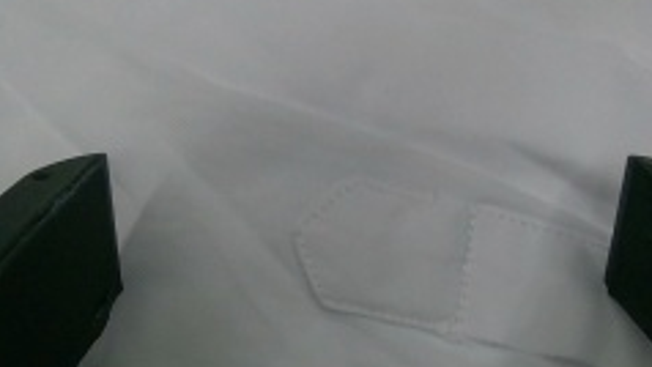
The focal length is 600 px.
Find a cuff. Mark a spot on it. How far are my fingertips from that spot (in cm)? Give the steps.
Where the fingertips would meet: at (363, 195), depth ≈ 11.4 cm
Cuff: at (445, 269), depth ≈ 10.3 cm
Ahead = object depth − fingertip depth = 10.3 − 11.4 = -1.1 cm
Right of the fingertips ≈ 1.3 cm
Down from the fingertips ≈ 1.2 cm
Distance = √(ahead² + right² + down²) = √((-1.1)² + 1.3² + 1.2²) = 2.1 cm
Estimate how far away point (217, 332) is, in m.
0.100
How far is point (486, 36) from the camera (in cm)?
13.6
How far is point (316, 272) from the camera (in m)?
0.105
